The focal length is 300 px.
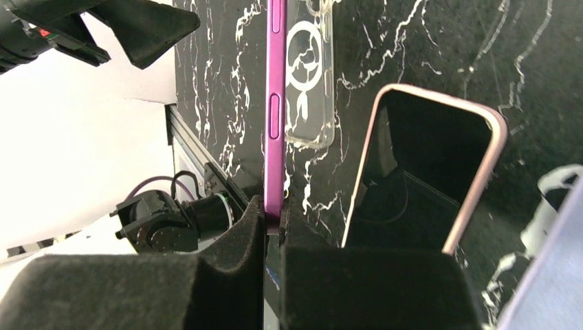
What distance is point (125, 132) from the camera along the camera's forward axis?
0.611m

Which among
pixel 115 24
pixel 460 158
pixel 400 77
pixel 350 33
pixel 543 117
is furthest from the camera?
pixel 115 24

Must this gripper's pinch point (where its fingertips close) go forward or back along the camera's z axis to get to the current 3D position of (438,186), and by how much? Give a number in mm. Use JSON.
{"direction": "forward", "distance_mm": 20}

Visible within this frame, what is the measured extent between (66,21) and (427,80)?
0.245 m

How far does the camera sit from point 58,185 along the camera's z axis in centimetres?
58.5

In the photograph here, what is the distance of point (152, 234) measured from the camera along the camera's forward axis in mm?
359

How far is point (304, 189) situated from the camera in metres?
0.296

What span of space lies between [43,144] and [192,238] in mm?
376

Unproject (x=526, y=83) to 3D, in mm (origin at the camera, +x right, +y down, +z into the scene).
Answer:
(108, -39, 136)

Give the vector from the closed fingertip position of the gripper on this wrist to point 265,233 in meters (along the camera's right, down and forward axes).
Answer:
(-0.002, 0.007, -0.038)

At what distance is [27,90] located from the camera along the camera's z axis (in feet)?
1.581

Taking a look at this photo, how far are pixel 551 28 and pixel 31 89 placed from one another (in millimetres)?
651

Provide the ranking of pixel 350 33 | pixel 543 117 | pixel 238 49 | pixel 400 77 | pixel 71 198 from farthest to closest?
pixel 71 198 > pixel 238 49 > pixel 350 33 > pixel 400 77 > pixel 543 117

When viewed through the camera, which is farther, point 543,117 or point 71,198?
point 71,198

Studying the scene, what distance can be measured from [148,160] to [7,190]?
9.56 inches

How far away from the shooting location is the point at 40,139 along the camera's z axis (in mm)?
527

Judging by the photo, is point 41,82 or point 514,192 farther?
point 41,82

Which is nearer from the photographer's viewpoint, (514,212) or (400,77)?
(514,212)

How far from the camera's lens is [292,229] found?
0.321ft

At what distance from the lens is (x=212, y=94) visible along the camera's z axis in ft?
1.429

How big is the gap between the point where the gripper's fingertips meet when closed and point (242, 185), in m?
0.275

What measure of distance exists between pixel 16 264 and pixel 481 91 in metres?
0.791

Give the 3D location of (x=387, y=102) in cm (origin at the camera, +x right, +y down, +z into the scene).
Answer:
(5.9, -4.1, 18.4)

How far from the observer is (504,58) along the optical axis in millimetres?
141

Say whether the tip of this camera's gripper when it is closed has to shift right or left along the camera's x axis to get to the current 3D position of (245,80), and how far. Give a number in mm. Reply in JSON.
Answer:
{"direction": "left", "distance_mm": 46}

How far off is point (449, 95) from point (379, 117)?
4.2 centimetres

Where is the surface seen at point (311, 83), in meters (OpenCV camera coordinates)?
(0.017, -0.073, 0.256)
